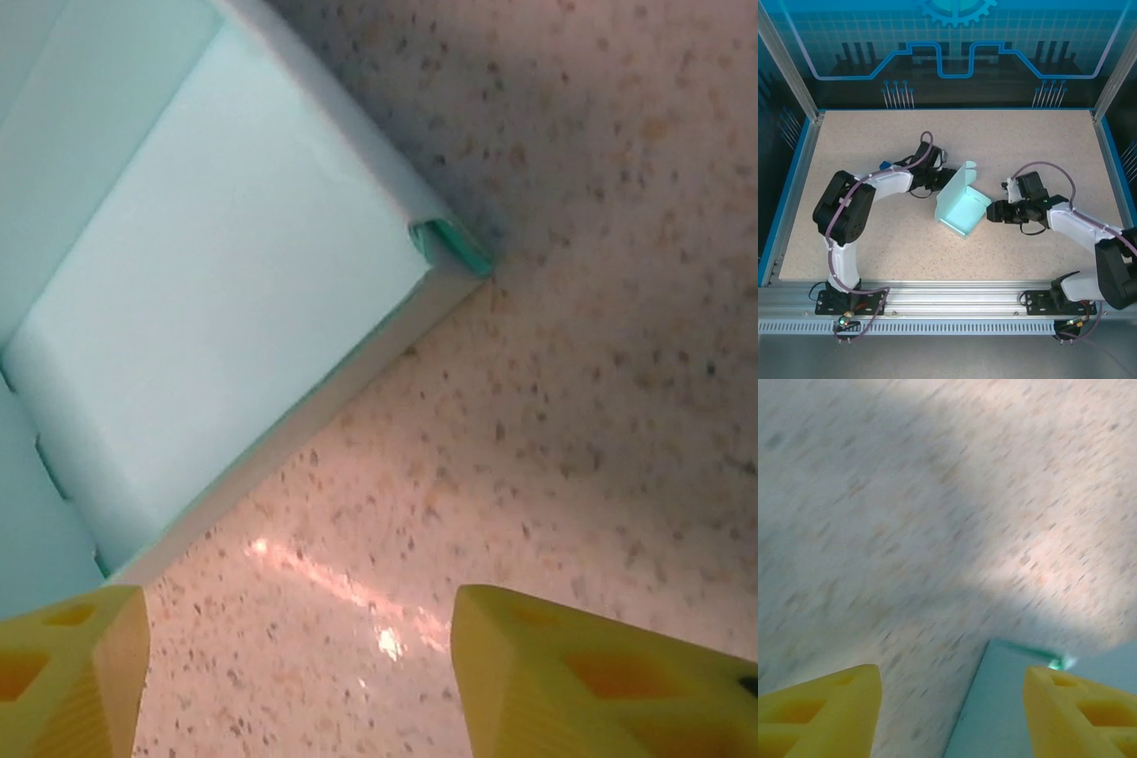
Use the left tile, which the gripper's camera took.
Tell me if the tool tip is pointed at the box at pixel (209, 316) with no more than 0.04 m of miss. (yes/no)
Yes
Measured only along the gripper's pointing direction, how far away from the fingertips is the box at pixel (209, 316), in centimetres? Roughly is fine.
Around 9 cm
